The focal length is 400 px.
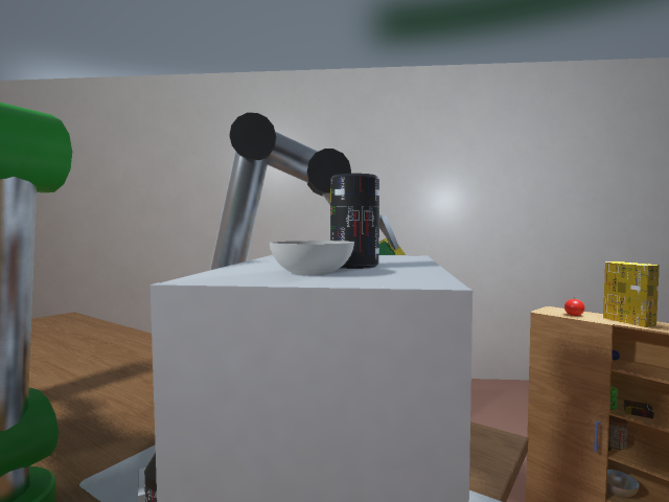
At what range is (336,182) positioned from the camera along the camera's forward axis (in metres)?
0.522

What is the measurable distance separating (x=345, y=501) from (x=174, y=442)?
0.171 metres

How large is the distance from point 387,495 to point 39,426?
475 mm

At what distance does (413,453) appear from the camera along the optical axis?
35.7cm

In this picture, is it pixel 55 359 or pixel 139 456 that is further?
pixel 55 359

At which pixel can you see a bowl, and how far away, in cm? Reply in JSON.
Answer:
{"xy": [312, 255], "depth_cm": 42.6}

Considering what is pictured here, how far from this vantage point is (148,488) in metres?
0.477

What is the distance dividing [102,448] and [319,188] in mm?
617

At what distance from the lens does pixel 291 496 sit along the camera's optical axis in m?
0.375

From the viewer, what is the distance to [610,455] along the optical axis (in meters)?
1.569

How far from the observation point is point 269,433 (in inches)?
14.71

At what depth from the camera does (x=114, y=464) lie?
0.658 meters

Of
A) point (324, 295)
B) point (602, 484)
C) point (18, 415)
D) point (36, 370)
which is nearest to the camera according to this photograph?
point (324, 295)

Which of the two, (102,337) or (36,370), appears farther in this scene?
(102,337)

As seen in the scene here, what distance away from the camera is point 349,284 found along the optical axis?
14.88 inches

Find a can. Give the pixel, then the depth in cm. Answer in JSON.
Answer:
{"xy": [356, 217], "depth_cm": 51.3}

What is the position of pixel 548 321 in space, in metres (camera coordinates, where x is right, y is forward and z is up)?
(0.898, 1.695, -0.296)

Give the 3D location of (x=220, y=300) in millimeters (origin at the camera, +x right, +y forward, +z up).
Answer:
(-106, 372, -46)

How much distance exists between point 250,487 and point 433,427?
0.595ft
